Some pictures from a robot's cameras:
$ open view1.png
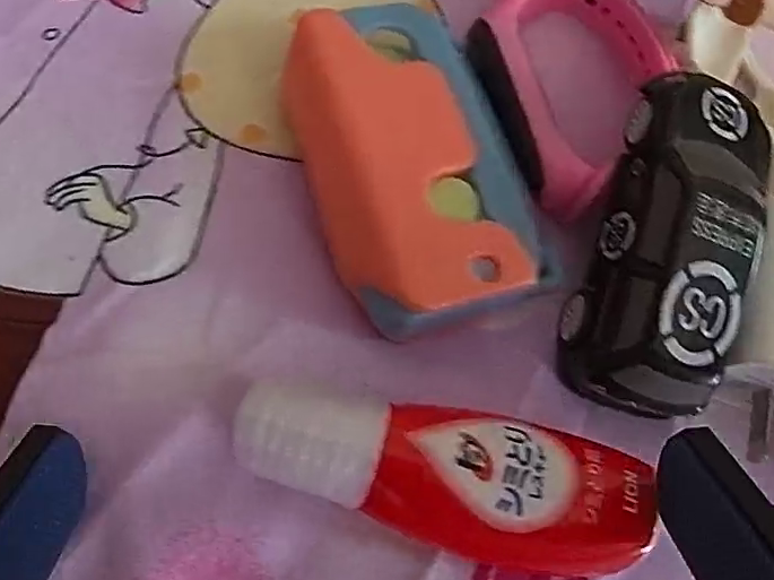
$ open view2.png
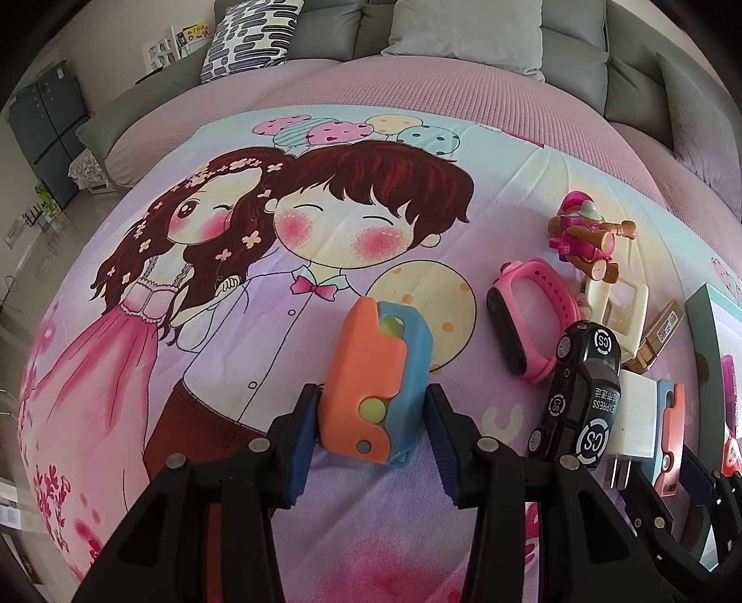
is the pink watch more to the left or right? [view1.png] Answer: right
